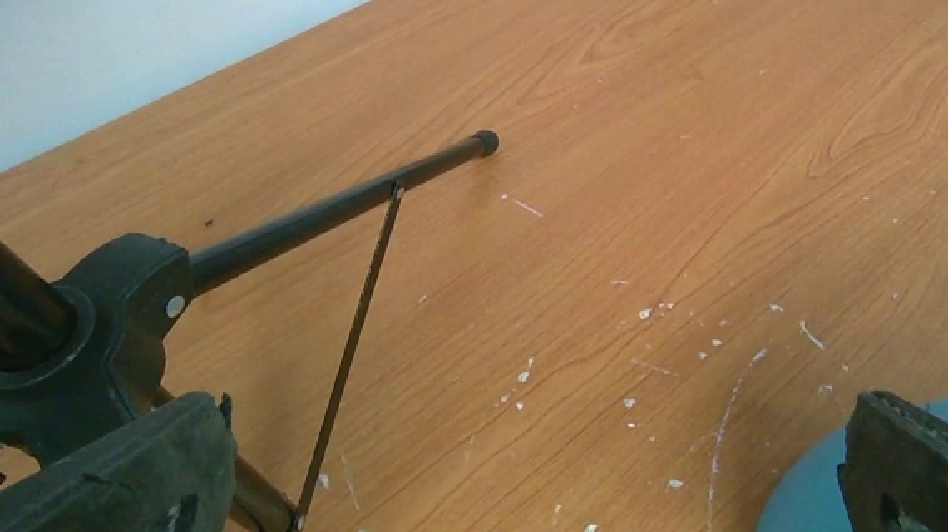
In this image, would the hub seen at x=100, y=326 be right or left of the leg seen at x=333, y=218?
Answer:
left
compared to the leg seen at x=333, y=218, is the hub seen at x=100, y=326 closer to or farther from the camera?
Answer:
closer
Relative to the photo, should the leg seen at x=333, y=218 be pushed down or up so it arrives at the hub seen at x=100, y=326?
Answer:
down
